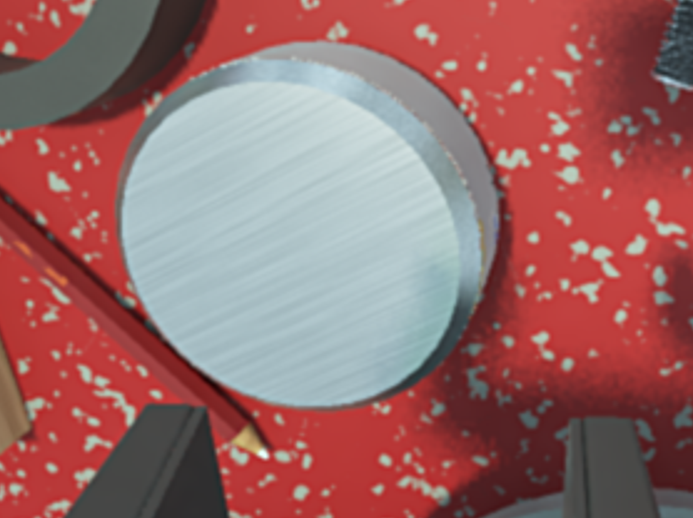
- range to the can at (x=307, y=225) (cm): 19.2
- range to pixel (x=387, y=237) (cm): 18.8
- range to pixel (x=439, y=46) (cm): 20.3
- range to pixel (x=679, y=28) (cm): 17.1
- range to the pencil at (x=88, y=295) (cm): 25.1
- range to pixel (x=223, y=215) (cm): 19.8
